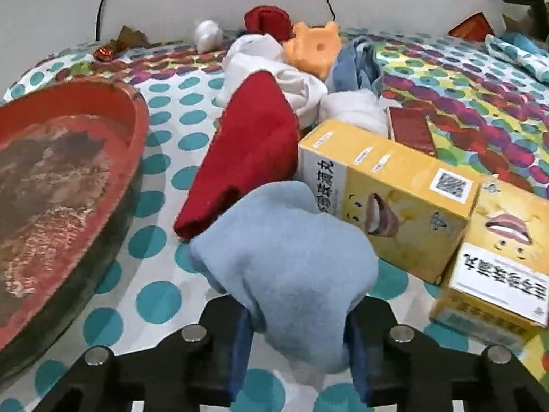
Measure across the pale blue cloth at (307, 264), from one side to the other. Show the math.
Physical span ≈ 4.1 cm
Edge pixels: (252, 320), (347, 224)
Span in pixels = √((347 - 252)² + (320 - 224)²) = 135 px
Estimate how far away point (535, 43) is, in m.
0.413
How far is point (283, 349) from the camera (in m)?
0.096
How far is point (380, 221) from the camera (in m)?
0.151
